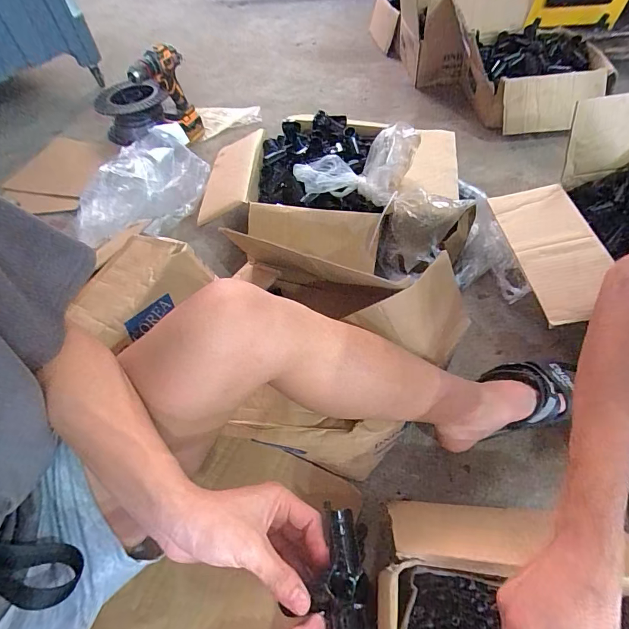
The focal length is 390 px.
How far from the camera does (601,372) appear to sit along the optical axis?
1.212 feet

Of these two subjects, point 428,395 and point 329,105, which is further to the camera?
point 329,105

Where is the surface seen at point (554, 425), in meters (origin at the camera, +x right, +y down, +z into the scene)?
(0.373, 0.173, 0.603)

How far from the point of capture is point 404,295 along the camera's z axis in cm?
52.3

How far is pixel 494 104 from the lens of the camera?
1024 mm

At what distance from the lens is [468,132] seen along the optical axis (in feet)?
3.60

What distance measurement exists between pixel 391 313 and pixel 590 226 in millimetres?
443

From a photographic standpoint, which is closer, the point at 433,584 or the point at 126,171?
the point at 433,584

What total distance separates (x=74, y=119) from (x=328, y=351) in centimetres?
143.9

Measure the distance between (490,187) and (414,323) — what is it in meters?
0.62

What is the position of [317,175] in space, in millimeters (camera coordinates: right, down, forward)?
(6, -277, 770)

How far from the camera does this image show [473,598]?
43.0cm

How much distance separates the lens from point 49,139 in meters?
1.39

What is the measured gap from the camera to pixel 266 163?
0.91 m

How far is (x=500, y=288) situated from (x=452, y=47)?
899mm

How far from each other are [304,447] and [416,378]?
0.18 m

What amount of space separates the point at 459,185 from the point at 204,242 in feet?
1.94

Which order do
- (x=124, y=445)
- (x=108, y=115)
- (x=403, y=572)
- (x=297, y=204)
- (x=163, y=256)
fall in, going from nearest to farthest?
(x=124, y=445)
(x=403, y=572)
(x=163, y=256)
(x=297, y=204)
(x=108, y=115)

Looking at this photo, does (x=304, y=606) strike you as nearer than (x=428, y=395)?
Yes

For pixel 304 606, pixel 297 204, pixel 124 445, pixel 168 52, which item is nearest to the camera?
pixel 304 606

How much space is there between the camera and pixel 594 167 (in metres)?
0.76

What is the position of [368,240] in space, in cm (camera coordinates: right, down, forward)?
(10.5, -14.3, 74.9)

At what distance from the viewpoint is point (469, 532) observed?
0.46 m
